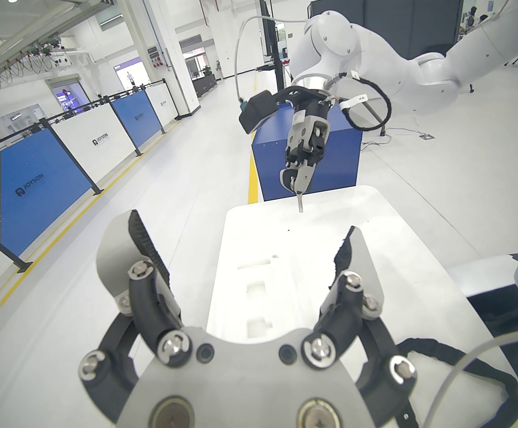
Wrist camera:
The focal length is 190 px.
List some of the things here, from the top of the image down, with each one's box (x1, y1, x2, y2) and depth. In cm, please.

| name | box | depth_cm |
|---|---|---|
| white barrier panel | [145, 83, 178, 127] | 493.8 |
| blue barrier panel | [112, 91, 161, 147] | 401.0 |
| white barrier panel | [52, 104, 135, 182] | 304.0 |
| blue box | [252, 104, 362, 201] | 77.2 |

